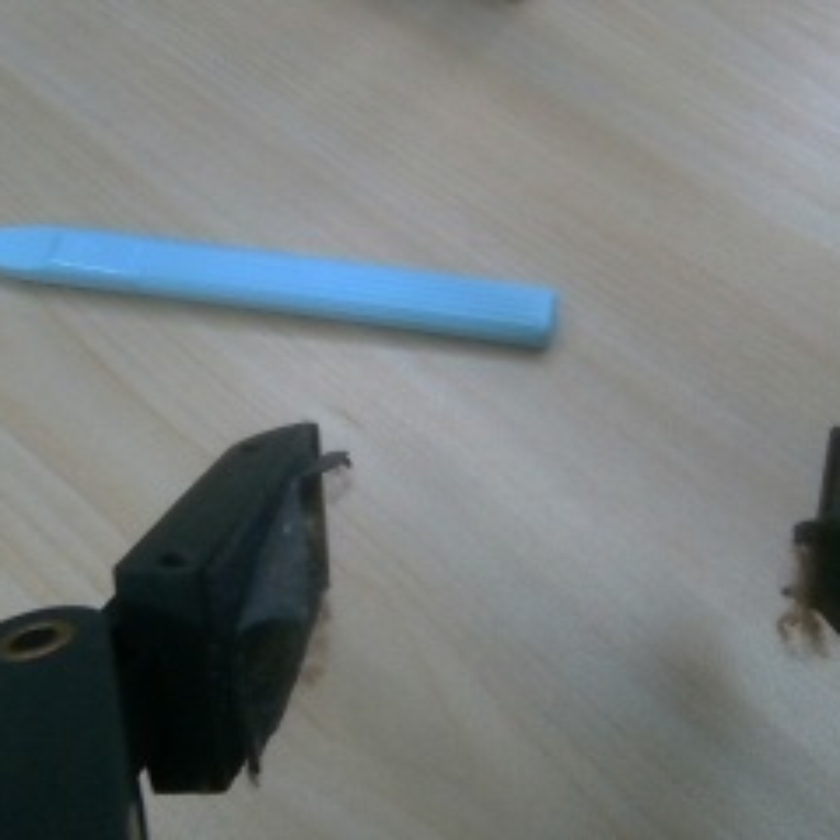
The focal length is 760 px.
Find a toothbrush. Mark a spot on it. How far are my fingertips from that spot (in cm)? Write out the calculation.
Where the fingertips would meet: at (559, 464), depth ≈ 11.2 cm
Toothbrush: at (215, 278), depth ≈ 15.4 cm
Forward = object depth - fingertip depth = 15.4 - 11.2 = 4.2 cm
Right of the fingertips ≈ -6.6 cm
Down from the fingertips ≈ -3.5 cm
Distance = √(forward² + right² + down²) = √(4.2² + (-6.6)² + (-3.5)²) = 8.6 cm
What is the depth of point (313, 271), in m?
0.154
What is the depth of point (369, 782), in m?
0.121
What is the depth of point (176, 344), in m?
0.154
